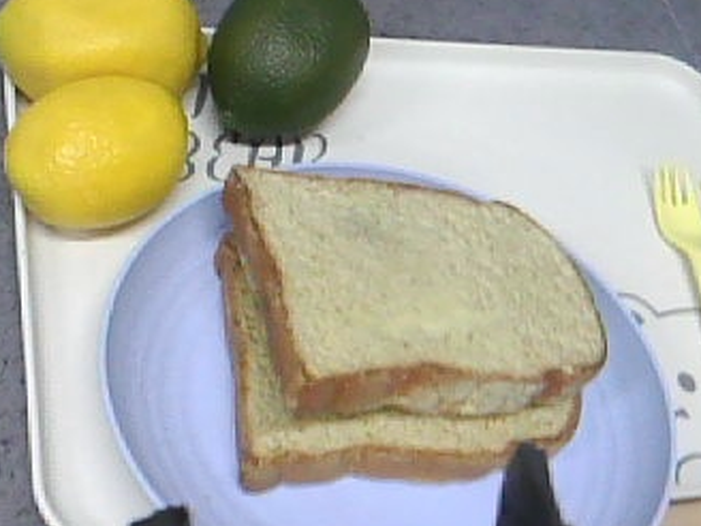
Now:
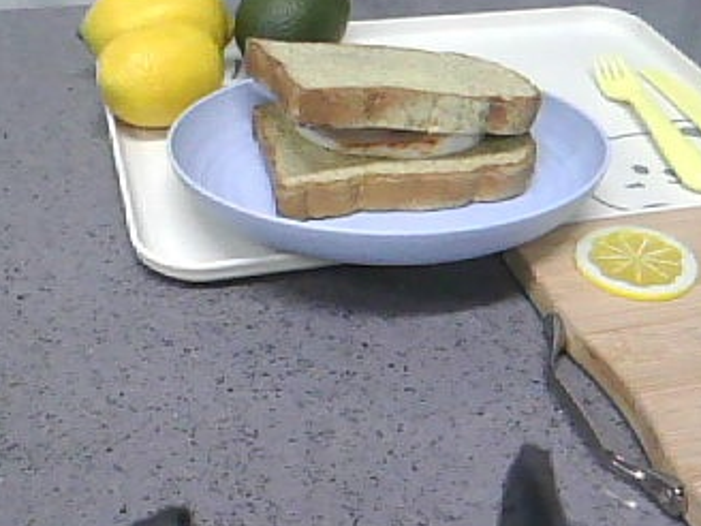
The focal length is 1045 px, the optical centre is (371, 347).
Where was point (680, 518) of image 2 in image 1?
out of view
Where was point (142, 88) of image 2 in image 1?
[70, 198]
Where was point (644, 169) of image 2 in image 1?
[690, 383]
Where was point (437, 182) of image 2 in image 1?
[454, 463]
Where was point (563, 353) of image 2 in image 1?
out of view
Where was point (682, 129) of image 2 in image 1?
out of view
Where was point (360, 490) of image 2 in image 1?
out of view
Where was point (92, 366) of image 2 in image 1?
out of view
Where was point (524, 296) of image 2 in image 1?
out of view
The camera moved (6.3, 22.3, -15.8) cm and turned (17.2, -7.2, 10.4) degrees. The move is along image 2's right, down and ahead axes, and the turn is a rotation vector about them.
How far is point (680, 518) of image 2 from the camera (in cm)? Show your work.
Same point in image 1: out of view, so can't triangulate
Depth by eye ≈ 39.4 cm
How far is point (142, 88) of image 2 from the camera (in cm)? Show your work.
Same point in image 1: (70, 198)
Lens distortion: small
Without the rotation = (70, 198) rotated by (-17.2, 7.2, -10.4) degrees = (213, 557)
Shift in y = 557 − 88 = 469 px
Pixels from centre = 557 − 347 = 210 px
Depth = (focal length × move down − pixels from centre × move ahead) / shift = (1045 × 22.3 − 210 × (-15.8)) / 469 = (23303.5 − (-3318)) / 469 = 26621.5 / 469 = 56.8 cm
